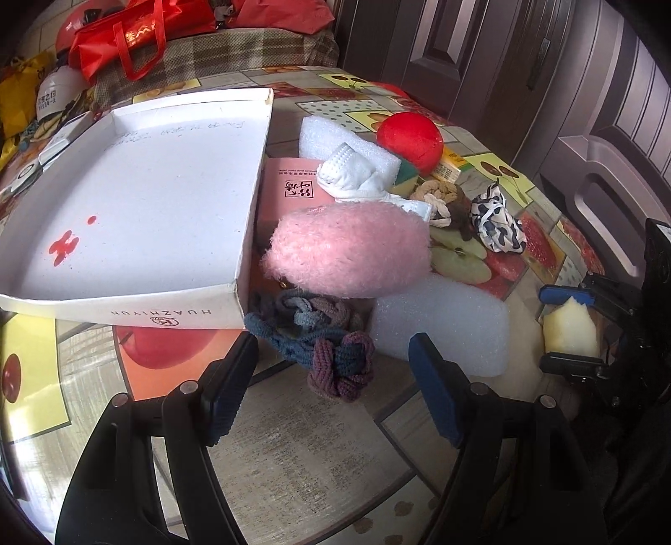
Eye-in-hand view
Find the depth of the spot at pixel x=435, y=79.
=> 595 mm
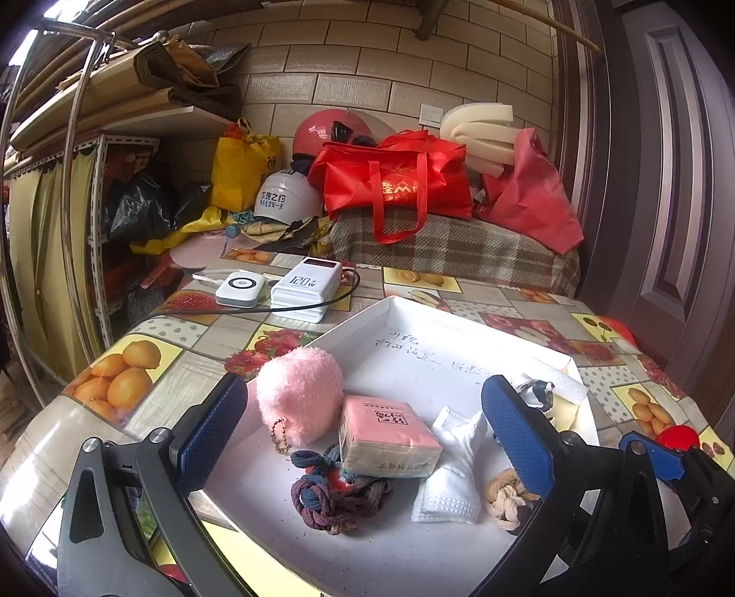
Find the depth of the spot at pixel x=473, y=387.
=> 264 mm
